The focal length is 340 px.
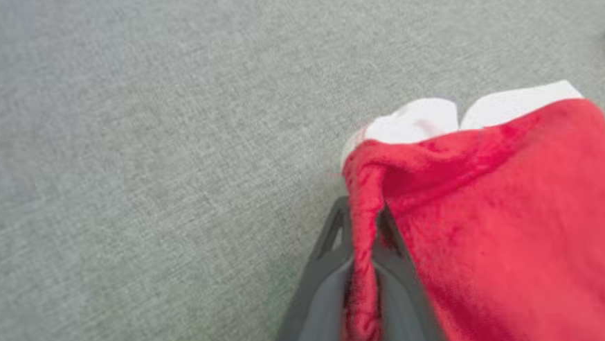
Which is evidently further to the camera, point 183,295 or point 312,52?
point 312,52

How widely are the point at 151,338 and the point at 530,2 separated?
298mm

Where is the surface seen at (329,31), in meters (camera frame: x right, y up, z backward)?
(0.015, 0.073, -0.181)

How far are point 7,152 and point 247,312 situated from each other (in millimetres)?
106

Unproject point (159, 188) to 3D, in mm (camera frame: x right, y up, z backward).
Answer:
(-53, -7, -132)

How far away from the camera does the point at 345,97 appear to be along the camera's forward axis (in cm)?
16.2

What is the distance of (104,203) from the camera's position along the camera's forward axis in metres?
0.13

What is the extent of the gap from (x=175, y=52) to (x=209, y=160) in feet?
0.19

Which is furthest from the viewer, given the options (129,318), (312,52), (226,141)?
(312,52)

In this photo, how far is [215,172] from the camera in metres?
0.14

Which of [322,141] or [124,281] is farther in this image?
[322,141]

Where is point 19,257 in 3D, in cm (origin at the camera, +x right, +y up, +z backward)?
(-9.3, -2.9, -11.7)

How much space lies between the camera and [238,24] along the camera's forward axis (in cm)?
17.6

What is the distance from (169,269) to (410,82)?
13.9 cm

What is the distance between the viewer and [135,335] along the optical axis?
4.35 inches

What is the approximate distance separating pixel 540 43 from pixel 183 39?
8.50 inches

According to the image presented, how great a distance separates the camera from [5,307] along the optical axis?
4.35 inches

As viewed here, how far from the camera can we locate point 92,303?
0.372 feet

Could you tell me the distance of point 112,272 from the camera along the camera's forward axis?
0.387ft

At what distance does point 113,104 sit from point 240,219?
7.1cm

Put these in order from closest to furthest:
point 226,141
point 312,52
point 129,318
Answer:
point 129,318
point 226,141
point 312,52

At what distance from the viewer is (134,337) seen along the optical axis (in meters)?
0.11

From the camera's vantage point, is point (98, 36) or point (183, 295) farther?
point (98, 36)
